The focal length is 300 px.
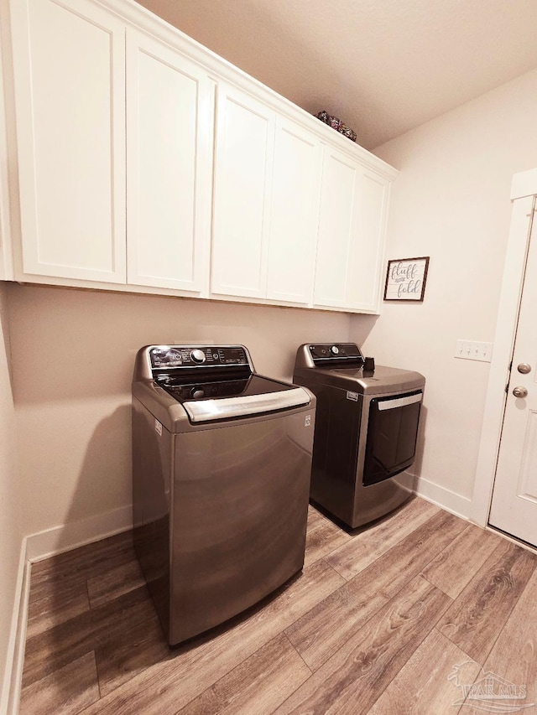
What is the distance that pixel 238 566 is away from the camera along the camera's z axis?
1136mm

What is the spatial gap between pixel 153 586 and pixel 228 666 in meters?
0.39

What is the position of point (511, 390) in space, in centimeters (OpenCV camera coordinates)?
(140, 19, 173)

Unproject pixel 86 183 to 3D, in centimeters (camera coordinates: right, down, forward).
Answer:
(-68, -65, 112)

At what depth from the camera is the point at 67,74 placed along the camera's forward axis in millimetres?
1040

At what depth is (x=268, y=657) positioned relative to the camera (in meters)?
1.07

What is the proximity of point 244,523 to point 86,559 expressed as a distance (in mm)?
926

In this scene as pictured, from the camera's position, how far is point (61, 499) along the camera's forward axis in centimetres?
147

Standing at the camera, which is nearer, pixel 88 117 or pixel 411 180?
pixel 88 117

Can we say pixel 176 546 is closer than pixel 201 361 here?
Yes

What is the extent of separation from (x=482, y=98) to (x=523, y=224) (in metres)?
0.84

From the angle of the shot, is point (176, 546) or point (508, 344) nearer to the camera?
point (176, 546)

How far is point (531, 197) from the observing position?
1.61m

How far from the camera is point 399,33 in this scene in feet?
4.73

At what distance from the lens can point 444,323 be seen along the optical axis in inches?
78.7

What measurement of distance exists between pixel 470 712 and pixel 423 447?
53.9 inches

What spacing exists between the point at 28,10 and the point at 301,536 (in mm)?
2172

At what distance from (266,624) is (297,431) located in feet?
2.49

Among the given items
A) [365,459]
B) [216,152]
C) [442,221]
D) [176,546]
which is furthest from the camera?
[442,221]

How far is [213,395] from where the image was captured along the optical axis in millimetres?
1221

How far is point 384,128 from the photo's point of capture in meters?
2.14

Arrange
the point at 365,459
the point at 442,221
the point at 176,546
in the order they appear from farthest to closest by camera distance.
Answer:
the point at 442,221 > the point at 365,459 > the point at 176,546

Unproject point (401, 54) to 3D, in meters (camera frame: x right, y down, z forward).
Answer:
(0.69, -1.57, 1.55)
